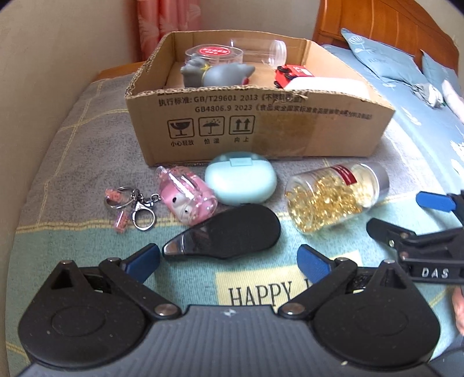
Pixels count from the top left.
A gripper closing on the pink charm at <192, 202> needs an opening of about 31 mm.
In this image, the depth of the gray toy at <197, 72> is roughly 202 mm.
